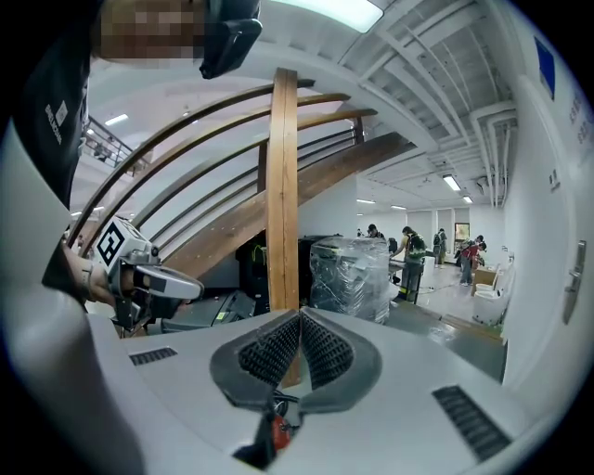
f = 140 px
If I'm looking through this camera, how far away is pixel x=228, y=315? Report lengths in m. Around 0.712 m.
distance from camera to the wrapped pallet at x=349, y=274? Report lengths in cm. 106.1 cm, roughly.
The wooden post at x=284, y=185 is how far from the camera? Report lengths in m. I'd say 0.692 m.
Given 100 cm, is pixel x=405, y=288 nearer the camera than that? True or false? false
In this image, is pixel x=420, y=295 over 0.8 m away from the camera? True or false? true
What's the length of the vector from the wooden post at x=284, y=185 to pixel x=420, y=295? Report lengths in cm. The distance is about 303.6 cm.
